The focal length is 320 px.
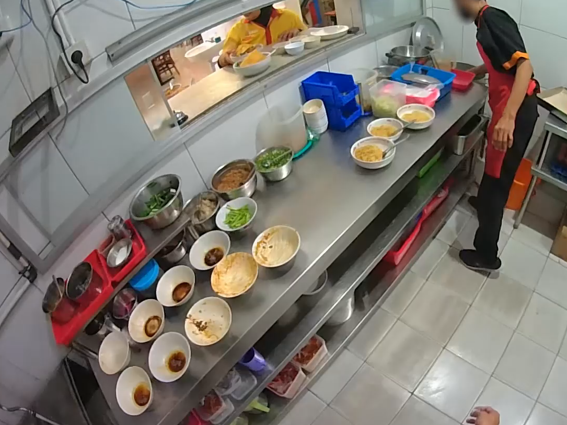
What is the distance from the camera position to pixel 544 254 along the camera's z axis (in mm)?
1462

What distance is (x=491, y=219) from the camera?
4.422ft

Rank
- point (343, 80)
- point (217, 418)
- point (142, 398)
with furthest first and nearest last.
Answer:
1. point (343, 80)
2. point (217, 418)
3. point (142, 398)

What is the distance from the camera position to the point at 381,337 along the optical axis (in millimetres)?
1520

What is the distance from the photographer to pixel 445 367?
130.3cm

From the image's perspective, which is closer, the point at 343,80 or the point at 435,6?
the point at 343,80

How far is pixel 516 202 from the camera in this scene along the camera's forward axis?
63.46 inches

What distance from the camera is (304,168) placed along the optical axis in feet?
4.609

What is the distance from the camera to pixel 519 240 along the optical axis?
160.3 centimetres

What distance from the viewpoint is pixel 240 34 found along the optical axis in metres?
1.630

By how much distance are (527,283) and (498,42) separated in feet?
4.306

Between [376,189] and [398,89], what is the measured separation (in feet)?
1.839

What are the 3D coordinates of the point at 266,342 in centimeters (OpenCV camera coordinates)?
(-7.8, 46.8, 111.5)

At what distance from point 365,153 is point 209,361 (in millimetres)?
910

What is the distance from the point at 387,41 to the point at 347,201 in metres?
1.073

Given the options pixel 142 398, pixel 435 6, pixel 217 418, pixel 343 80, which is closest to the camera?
pixel 142 398

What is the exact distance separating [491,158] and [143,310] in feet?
4.927

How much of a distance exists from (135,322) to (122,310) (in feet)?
0.424

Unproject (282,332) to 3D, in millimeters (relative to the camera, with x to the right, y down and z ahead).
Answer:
(-18, 448, 1155)

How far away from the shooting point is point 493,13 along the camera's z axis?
92.6 cm

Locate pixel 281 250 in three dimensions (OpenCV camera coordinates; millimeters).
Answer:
(-8, 119, 1021)

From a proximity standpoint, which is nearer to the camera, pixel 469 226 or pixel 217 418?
pixel 217 418

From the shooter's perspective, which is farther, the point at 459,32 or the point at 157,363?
the point at 459,32
